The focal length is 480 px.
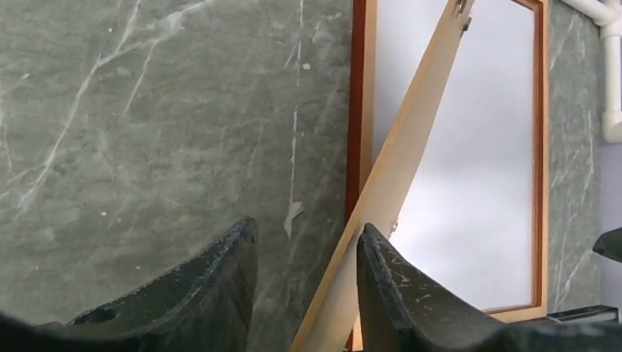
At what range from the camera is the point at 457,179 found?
1.788ft

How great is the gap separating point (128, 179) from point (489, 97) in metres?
0.44

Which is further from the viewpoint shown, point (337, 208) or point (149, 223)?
point (337, 208)

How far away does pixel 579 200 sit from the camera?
720 millimetres

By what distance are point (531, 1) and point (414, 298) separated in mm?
672

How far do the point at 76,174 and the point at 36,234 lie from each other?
0.145ft

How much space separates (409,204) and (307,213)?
0.427 ft

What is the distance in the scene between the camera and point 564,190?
69.4 centimetres

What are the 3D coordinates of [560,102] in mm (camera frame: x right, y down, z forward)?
(370, -109, 693)

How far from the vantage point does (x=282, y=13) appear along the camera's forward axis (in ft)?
1.36

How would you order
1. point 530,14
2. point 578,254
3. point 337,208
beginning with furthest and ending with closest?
point 578,254 → point 530,14 → point 337,208

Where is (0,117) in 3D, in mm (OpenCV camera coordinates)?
(-188, -36, 296)

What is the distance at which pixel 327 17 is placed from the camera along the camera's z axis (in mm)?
444

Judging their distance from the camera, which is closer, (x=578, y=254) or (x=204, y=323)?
(x=204, y=323)

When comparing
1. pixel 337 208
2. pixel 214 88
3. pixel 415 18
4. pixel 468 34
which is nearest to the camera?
pixel 214 88

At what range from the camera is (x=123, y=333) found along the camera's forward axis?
0.07 meters

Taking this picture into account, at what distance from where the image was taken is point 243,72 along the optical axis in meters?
0.39

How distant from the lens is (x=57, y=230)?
31.2 centimetres

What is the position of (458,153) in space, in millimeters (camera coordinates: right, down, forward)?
(171, -26, 548)

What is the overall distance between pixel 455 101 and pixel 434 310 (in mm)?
501

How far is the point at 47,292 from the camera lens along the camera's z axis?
308mm

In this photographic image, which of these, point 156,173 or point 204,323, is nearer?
point 204,323

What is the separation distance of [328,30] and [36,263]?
0.987ft
